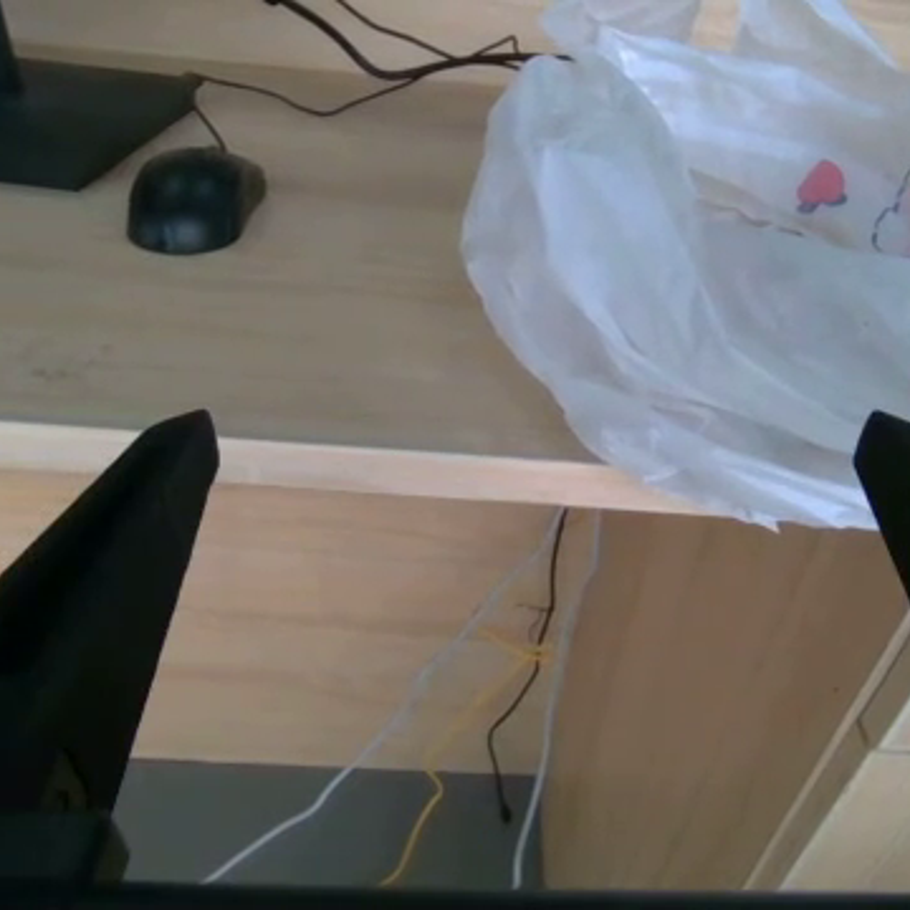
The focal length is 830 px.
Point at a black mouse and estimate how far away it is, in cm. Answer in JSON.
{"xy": [198, 185], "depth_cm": 36.3}
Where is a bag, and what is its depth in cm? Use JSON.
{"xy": [782, 251], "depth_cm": 20.6}
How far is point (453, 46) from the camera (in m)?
0.639
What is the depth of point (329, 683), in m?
1.028
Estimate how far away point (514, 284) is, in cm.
27.1
